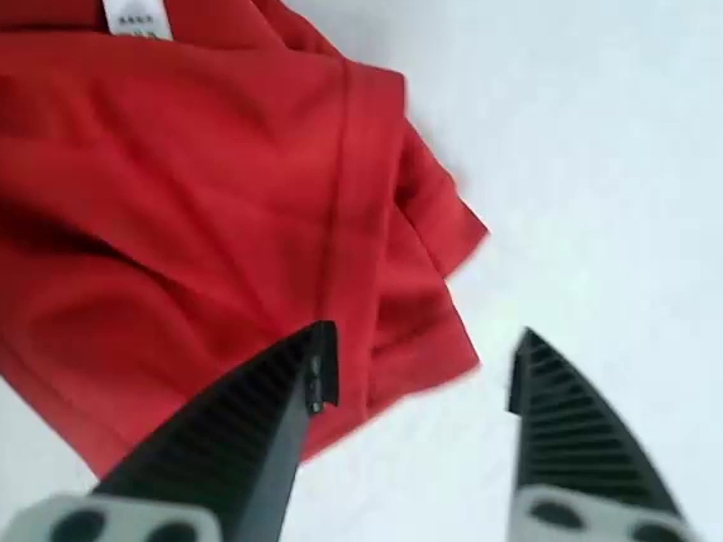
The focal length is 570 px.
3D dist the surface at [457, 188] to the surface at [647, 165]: 70 millimeters.
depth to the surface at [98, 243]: 171 millimeters.
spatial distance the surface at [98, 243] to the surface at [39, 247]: 15 millimeters.
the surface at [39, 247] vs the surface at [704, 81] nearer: The surface at [39, 247].
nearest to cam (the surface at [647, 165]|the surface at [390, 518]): The surface at [647, 165].
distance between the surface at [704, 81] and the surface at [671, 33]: 21 millimeters.
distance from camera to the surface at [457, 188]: 199 millimeters.
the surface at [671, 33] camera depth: 192 millimeters.
